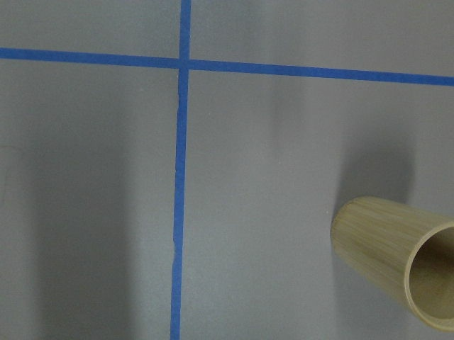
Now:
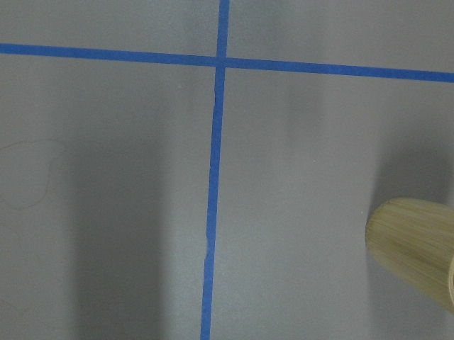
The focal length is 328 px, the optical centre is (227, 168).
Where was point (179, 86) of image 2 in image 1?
[142, 89]
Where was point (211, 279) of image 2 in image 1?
[179, 283]
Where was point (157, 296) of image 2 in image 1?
[125, 303]
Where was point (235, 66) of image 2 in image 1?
[199, 69]
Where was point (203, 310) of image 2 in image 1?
[172, 315]
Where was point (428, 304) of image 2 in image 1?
[391, 299]
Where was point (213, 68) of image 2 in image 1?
[176, 70]
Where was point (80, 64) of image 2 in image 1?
[36, 67]
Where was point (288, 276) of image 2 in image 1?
[256, 277]
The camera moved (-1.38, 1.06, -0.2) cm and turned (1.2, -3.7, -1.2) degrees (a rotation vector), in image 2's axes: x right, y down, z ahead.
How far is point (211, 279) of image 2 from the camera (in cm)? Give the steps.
Match in image 1: (179, 283)
Lens distortion: small
Without the rotation = (179, 283) rotated by (-1.2, 3.7, 1.2) degrees = (198, 289)
Shift in x = 198 − 211 = -13 px
Pixels from centre = 198 − 227 = -29 px
Depth = (focal length × move right − pixels from centre × move ahead) ÷ shift = (328 × (-1.38) − (-29) × (-0.2)) ÷ (-13) = (-452.64 − 5.8) ÷ (-13) = -458.44 ÷ (-13) = 35.3 cm
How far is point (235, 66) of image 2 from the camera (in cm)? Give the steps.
Match in image 1: (199, 69)
Lens distortion: small
Without the rotation = (199, 69) rotated by (-1.2, 3.7, 1.2) degrees = (222, 76)
Shift in x = 222 − 235 = -13 px
Pixels from centre = 222 − 227 = -5 px
Depth = (focal length × move right − pixels from centre × move ahead) ÷ shift = (328 × (-1.38) − (-5) × (-0.2)) ÷ (-13) = (-452.64 − 1) ÷ (-13) = -453.64 ÷ (-13) = 34.9 cm
